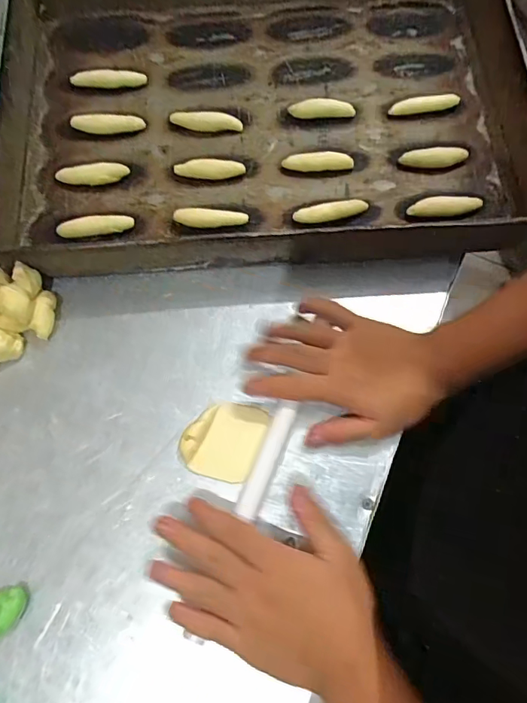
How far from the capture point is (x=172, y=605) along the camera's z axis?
34.4 cm

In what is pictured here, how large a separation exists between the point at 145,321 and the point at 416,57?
1.378 feet

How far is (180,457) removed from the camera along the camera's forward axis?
41.0cm

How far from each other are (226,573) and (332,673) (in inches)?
3.64

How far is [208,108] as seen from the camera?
1.696 feet

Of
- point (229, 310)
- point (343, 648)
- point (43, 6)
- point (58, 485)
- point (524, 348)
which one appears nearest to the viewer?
point (343, 648)

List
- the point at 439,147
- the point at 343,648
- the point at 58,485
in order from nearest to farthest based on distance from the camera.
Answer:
the point at 343,648 < the point at 58,485 < the point at 439,147

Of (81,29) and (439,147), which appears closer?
(439,147)

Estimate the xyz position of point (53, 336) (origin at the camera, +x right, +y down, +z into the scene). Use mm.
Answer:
(-186, -14, 439)

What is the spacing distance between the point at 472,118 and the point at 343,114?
137 mm

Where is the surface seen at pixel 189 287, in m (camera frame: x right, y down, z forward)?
(-0.068, -0.059, 0.456)

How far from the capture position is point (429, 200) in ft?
1.550

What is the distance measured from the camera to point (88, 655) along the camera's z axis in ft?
1.185

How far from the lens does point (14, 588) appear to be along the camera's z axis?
366 millimetres

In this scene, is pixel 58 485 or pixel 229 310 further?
pixel 229 310

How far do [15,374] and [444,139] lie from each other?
47.5 centimetres

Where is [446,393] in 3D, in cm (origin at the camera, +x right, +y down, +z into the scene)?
(14.2, 3.2, 38.3)

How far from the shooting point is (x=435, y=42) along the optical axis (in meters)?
0.556

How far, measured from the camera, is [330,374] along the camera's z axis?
0.399 metres

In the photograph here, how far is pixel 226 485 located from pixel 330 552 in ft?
0.326

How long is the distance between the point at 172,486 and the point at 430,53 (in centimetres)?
53.4

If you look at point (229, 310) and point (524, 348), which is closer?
point (524, 348)

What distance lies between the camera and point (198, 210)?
18.47 inches
